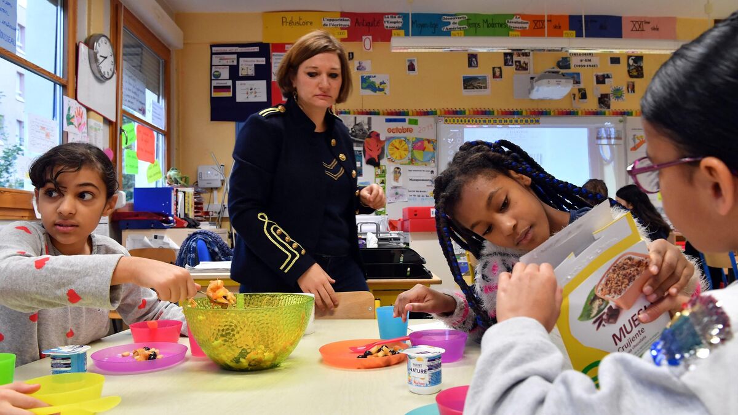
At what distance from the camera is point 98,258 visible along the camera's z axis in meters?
0.91

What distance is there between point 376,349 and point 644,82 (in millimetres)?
5244

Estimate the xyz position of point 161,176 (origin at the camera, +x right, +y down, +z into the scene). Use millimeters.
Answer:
(-1839, -272, 4613)

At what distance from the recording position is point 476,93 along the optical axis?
5.04 meters

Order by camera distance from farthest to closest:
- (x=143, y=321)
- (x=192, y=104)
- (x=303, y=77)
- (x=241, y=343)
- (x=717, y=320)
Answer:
(x=192, y=104) → (x=303, y=77) → (x=143, y=321) → (x=241, y=343) → (x=717, y=320)

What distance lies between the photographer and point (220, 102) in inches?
191

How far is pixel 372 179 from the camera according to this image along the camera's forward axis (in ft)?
16.3

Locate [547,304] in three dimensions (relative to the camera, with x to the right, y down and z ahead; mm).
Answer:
(200, 109, 585)

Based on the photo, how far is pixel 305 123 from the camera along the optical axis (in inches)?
65.5

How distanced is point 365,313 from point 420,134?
12.0 feet

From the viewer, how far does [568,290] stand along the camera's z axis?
66cm

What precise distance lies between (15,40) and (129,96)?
54.2 inches

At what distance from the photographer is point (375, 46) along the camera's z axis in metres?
4.97

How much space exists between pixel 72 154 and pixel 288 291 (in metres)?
0.67

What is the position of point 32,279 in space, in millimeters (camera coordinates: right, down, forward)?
(-584, 125, 903)

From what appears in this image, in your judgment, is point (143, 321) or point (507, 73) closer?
point (143, 321)

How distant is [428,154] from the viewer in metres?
4.99

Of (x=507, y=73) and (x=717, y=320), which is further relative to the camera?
(x=507, y=73)

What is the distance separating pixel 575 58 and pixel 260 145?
4435mm

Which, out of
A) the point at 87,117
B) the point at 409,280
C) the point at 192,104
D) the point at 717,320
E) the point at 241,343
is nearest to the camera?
the point at 717,320

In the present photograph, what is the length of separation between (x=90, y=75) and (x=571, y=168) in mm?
4156

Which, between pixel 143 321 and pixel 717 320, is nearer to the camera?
pixel 717 320

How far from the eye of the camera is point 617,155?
5.08 m
